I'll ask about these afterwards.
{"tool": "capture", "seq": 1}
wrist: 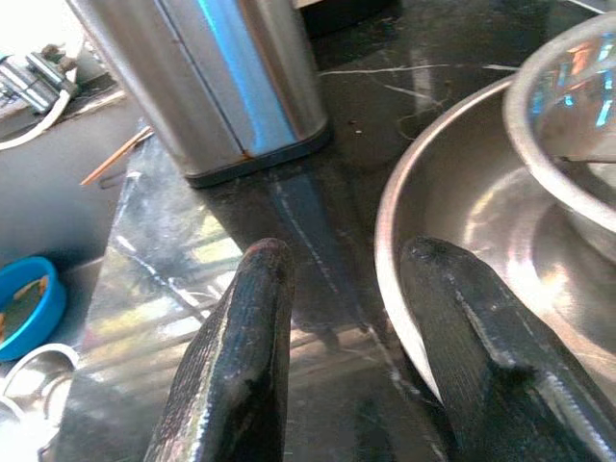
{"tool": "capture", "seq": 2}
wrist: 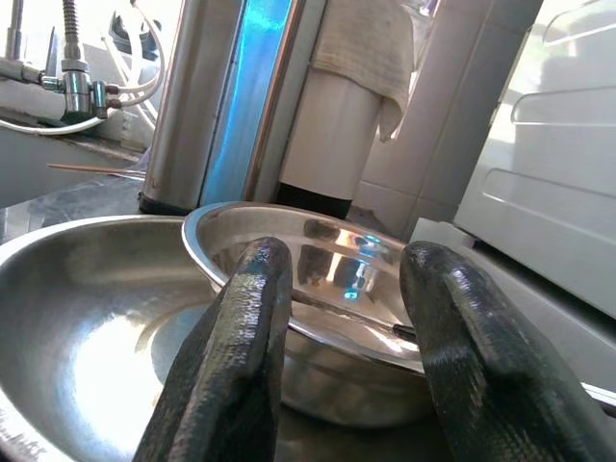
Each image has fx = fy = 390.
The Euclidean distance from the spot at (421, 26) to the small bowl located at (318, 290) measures 16 inches.
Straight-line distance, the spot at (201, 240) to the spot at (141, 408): 3 inches.
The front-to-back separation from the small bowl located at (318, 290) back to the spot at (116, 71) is 12 inches.
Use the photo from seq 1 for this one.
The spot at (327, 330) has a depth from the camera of 7 inches.
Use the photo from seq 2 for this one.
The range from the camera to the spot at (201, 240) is 7 inches.
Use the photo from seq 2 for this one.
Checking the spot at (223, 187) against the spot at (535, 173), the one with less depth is the spot at (223, 187).
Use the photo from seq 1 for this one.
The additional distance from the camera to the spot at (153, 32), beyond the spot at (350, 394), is 2 inches.
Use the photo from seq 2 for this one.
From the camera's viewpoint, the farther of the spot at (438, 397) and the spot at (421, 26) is the spot at (421, 26).
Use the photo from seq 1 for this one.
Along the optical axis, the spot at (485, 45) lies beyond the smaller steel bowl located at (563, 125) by 6 inches.
